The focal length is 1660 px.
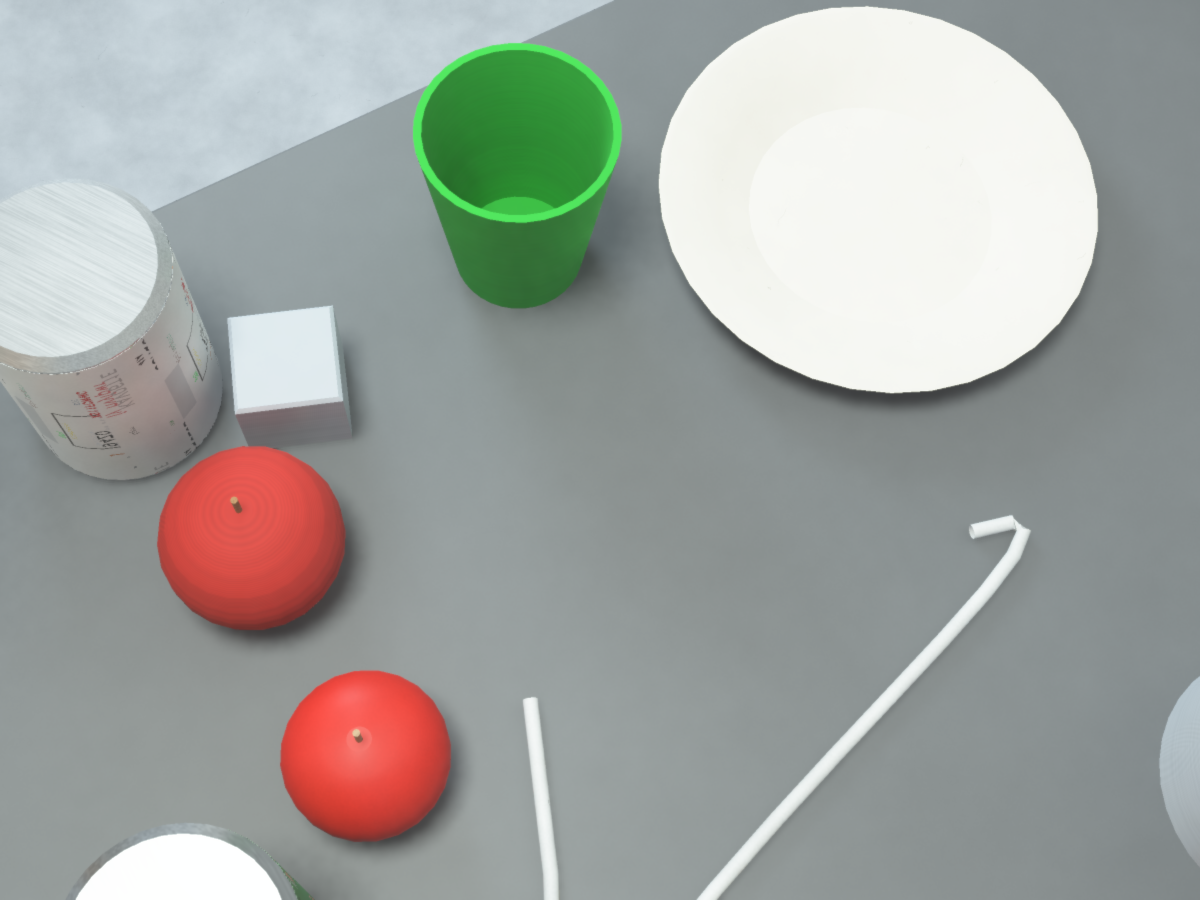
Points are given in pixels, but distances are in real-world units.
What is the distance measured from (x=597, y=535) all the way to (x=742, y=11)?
0.839 feet

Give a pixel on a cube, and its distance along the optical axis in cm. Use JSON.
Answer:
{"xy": [289, 377], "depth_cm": 62.4}

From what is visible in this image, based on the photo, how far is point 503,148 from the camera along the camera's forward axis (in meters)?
0.67

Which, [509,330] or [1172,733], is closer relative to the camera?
[1172,733]

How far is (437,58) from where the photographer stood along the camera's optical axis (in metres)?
1.58

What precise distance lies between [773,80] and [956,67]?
0.08 meters

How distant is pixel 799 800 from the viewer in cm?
60.9

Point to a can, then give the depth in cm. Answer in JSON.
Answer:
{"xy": [102, 331], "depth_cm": 55.1}

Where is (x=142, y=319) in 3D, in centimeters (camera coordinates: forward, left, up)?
(55.5, 15.3, 4.4)

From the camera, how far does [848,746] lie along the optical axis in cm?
61.7

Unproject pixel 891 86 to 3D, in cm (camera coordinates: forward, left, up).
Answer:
(72.1, -12.6, 15.8)

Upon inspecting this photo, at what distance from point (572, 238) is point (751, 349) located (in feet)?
0.32

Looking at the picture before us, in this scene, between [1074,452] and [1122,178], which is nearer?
[1074,452]

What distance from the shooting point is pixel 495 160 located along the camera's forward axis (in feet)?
2.21

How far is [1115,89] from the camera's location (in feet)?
2.41

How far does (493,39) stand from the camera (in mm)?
1594

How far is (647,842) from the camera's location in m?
0.61

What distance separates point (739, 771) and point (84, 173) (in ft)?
3.64
